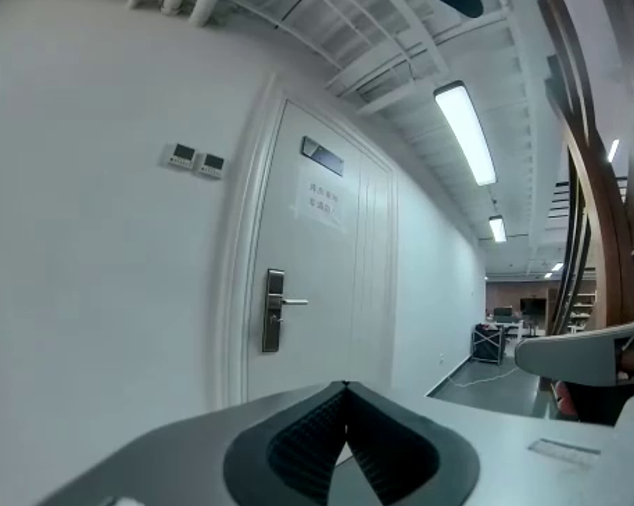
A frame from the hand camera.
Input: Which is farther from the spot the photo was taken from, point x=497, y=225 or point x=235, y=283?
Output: point x=497, y=225
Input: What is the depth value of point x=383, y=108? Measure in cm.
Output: 153
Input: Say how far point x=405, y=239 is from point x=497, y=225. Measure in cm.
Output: 203
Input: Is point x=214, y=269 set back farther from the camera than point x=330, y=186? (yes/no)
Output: No.
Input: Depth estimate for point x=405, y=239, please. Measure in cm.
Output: 154
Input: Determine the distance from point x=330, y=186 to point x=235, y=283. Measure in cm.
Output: 68
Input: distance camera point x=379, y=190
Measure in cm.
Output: 137
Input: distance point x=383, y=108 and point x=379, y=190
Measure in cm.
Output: 79
